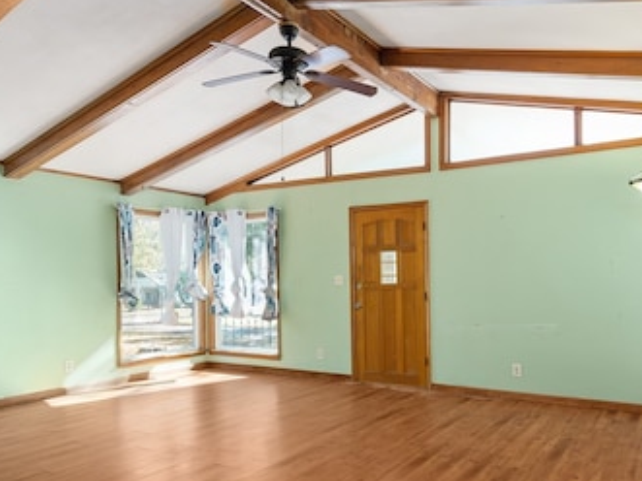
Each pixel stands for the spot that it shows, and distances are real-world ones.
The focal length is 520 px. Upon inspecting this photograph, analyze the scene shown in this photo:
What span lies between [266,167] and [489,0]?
4.43 metres

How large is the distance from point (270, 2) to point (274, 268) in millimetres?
3941

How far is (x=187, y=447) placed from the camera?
12.8 feet

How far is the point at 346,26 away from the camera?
13.0 feet

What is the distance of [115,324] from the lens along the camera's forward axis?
21.4 feet

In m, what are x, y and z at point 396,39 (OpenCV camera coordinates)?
(0.63, -1.57, 4.14)

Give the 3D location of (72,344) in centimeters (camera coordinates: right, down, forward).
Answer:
(-267, 117, 609)

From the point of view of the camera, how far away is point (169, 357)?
705cm

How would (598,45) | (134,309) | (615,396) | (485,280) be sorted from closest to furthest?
(598,45)
(615,396)
(485,280)
(134,309)

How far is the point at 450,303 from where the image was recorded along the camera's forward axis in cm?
537

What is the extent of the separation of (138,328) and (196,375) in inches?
36.5

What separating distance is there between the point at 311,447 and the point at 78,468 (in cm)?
153

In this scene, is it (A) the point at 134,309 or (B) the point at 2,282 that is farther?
(A) the point at 134,309

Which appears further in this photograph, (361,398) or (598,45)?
(361,398)

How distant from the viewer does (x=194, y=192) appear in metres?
7.46

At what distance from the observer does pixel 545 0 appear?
2647mm

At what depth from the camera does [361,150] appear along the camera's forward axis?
20.3ft

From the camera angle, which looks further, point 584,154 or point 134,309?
point 134,309

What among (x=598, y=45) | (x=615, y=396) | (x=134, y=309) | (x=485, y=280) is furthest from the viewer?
(x=134, y=309)

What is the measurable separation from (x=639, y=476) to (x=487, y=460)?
3.06 ft

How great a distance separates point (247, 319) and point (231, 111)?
2.94 m

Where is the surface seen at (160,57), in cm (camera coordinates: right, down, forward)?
(-117, -137, 424)

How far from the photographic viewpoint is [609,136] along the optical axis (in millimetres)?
4493
